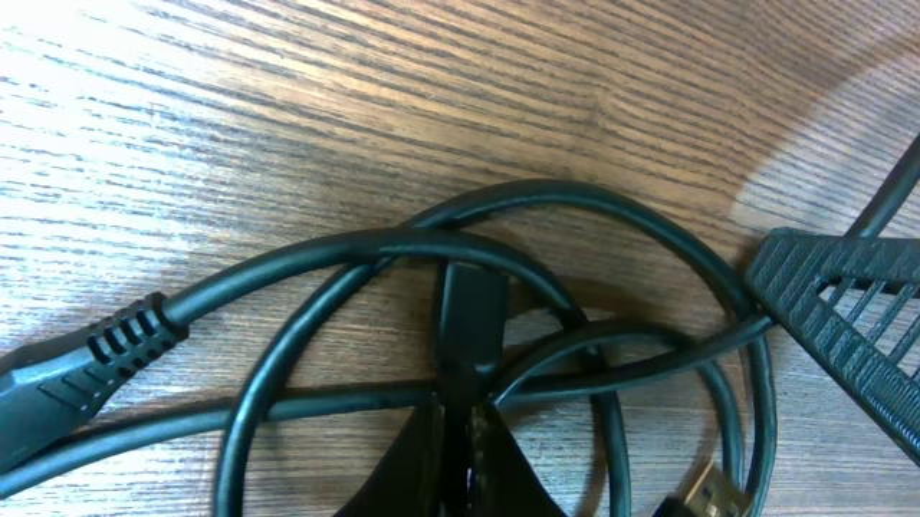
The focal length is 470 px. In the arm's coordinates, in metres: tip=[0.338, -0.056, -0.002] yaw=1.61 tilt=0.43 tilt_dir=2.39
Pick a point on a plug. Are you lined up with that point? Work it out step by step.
Plug: pixel (65, 372)
Spot straight below the gripper: (456, 424)
Error right in the picture ≈ -0.066 m
Error up in the picture ≈ 0.018 m
Picture right, in the arm's axes = (cos(yaw), sin(yaw)) = (cos(1.61), sin(1.61)) = (-0.039, 0.999)
Picture up, in the arm's axes = (-sin(yaw), cos(yaw)) = (-0.999, -0.039)
Move = error right × picture right + error up × picture up = -0.066 × (-0.039, 0.999) + 0.018 × (-0.999, -0.039) = (-0.015, -0.067) m
New position = tip + move = (0.338, -0.056) + (-0.015, -0.067) = (0.323, -0.123) m
Length of the move = √((-0.015)² + (-0.067)²) = 0.069 m
Lined up (within 0.02 m)? 0.069 ≥ 0.02, so no
